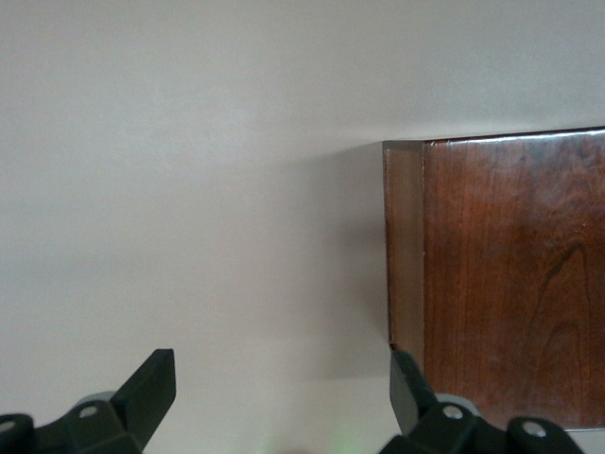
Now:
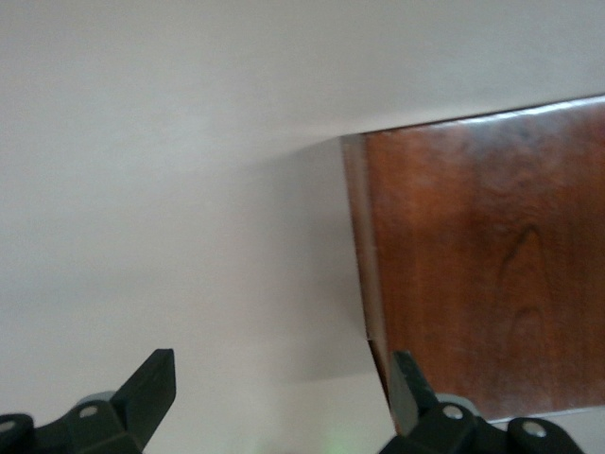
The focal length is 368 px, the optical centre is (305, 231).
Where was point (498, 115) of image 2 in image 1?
[557, 134]
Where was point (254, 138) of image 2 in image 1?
[298, 136]
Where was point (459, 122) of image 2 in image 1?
[518, 137]
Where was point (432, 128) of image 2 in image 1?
[491, 141]
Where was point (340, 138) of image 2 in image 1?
[382, 143]
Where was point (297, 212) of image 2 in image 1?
[332, 212]
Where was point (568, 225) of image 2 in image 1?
out of view
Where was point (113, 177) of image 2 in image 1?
[154, 163]
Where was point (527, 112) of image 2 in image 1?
[585, 132]
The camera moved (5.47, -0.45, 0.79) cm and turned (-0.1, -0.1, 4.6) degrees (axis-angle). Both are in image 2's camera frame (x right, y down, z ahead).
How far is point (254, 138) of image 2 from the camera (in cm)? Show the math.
In image 1: (298, 136)
Lens distortion: small
Corrected for the turn = (298, 136) rotated by (0.1, 0.1, -4.6) degrees = (291, 136)
Shift in x = 291 − 254 = 37 px
Pixels from centre = 291 − 305 = -14 px
Depth = (focal length × move right − pixels from centre × move ahead) ÷ shift = (368 × 5.47 − (-14) × 0.79) ÷ 37 = (2012.96 − (-11.06)) ÷ 37 = 2024.02 ÷ 37 = 54.7 cm
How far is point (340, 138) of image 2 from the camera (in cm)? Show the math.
In image 1: (382, 143)
Lens distortion: small
Corrected for the turn = (382, 143) rotated by (0.1, 0.1, -4.6) degrees = (375, 136)
Shift in x = 375 − 340 = 35 px
Pixels from centre = 375 − 305 = 70 px
Depth = (focal length × move right − pixels from centre × move ahead) ÷ shift = (368 × 5.47 − 70 × 0.79) ÷ 35 = (2012.96 − 55.3) ÷ 35 = 1957.66 ÷ 35 = 55.9 cm
